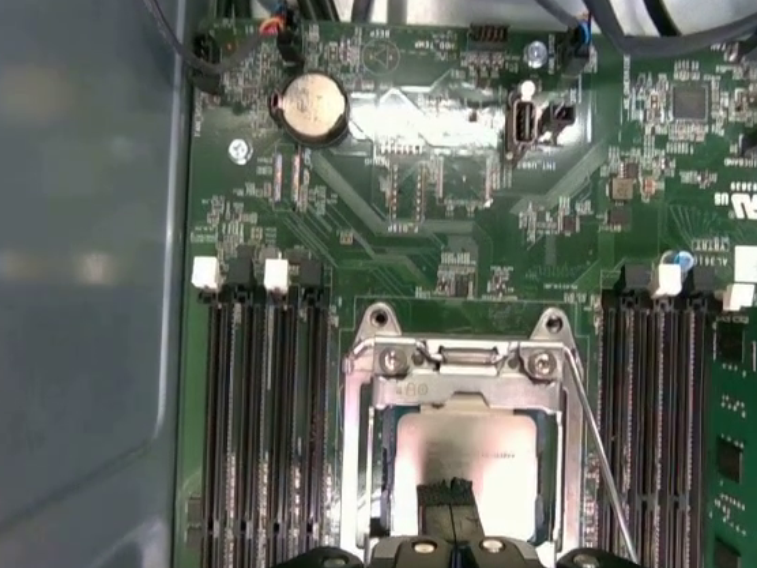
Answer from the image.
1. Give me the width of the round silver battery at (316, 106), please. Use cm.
Around 2.3 centimetres across.
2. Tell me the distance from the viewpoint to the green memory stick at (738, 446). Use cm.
Approximately 15.3 centimetres.
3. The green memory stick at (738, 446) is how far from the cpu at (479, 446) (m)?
About 0.074 metres, straight-line.
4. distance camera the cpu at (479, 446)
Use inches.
Approximately 6.5 inches.
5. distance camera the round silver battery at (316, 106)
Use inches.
Roughly 6.6 inches from the viewpoint.
